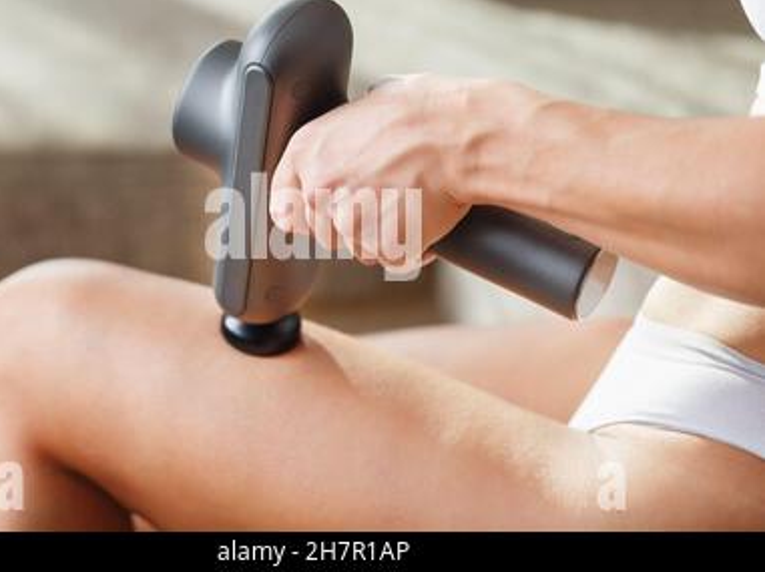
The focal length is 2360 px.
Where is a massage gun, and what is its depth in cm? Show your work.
Location: (262, 129)
Endpoints: (185, 89), (579, 318)
Apparent size = √((579 - 185)² + (318 - 89)²) = 456 px
Actual size ≈ 21.0 cm
Depth = focal length × actual size / apparent size = 2360 × 21.0 / 456 = 108.7 cm
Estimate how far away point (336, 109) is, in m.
1.092
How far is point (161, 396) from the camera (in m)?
1.149
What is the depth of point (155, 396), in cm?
114.9
